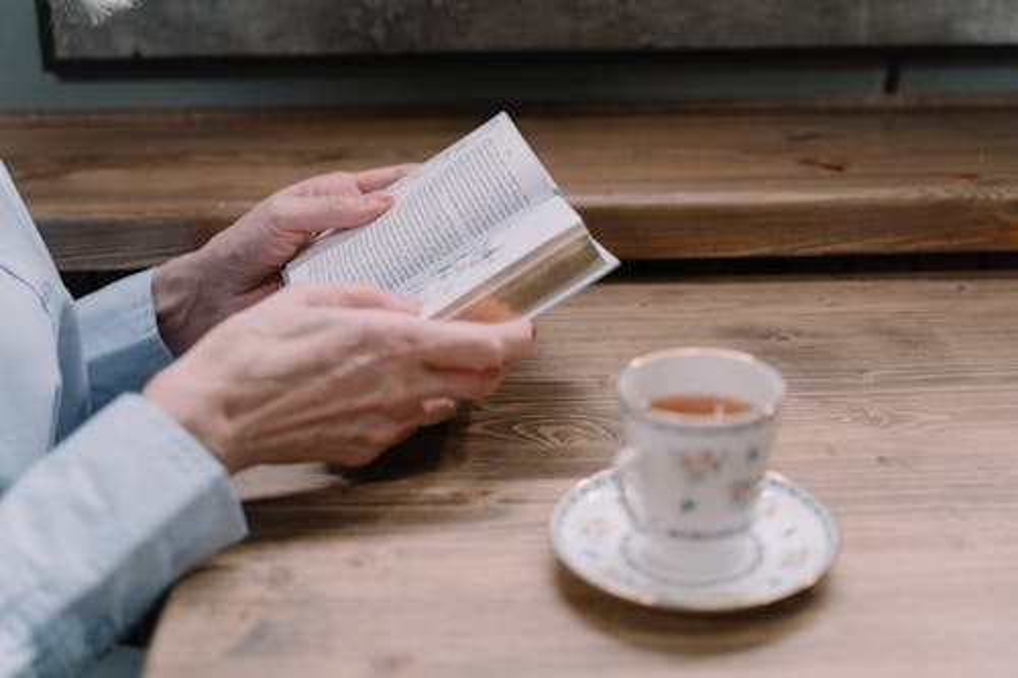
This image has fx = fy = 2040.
I need the width of the white ceramic teacup located at (x=695, y=459).
A. 16 mm
B. 32 mm
C. 65 mm

C

what length is the white saucer located at (x=644, y=583)
A. 31 mm
B. 130 mm
C. 63 mm
D. 266 mm

B

What distance is there between the open book located at (x=467, y=235) and the white saucer located at (x=644, y=583)?
A. 428 mm
B. 173 mm
C. 674 mm
D. 272 mm

D

As seen in the photo, which lies farther from the camera: the white ceramic teacup located at (x=695, y=459) or the open book located at (x=467, y=235)?
A. the open book
B. the white ceramic teacup

A

I want to know how far the white saucer located at (x=644, y=583) is from the camera.
A. 913 mm
B. 1480 mm
C. 2401 mm
D. 3895 mm

A

What size is the white ceramic teacup located at (x=695, y=459) along its longest edge?
A. 101 mm
B. 480 mm
C. 1047 mm
D. 220 mm

A

